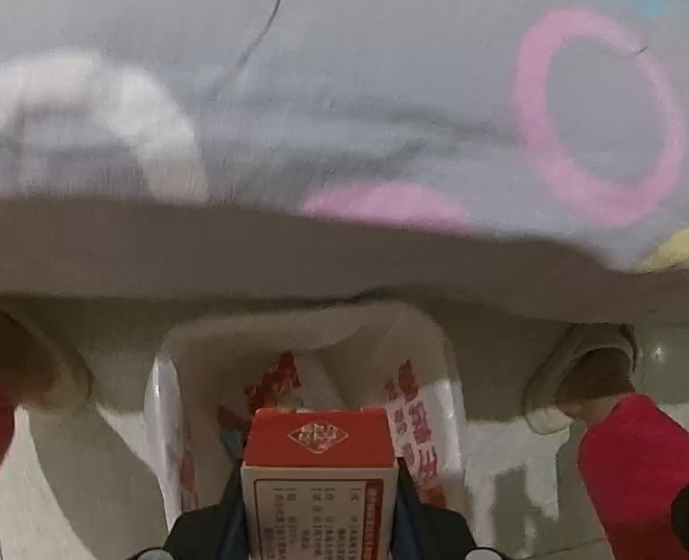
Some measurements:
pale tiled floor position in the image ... x=42, y=514
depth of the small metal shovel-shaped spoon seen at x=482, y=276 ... Not in view
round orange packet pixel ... Can't see any round orange packet
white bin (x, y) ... x=441, y=341
